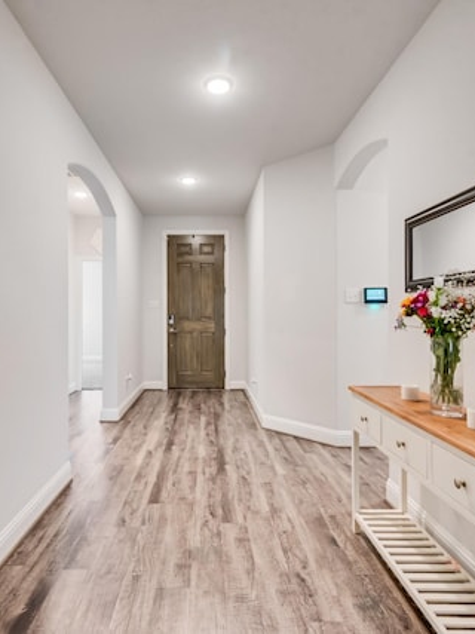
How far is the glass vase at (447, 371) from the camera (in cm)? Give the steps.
Opposite edges: (443, 335), (448, 417)
Actual span ≈ 32.6 cm
Span in pixels = √((448 - 443)² + (417 - 335)²) = 82 px
Focal length ≈ 410 px
Depth = focal length × actual span / span in pixels = 410 × 32.6 / 82 = 163.0 cm
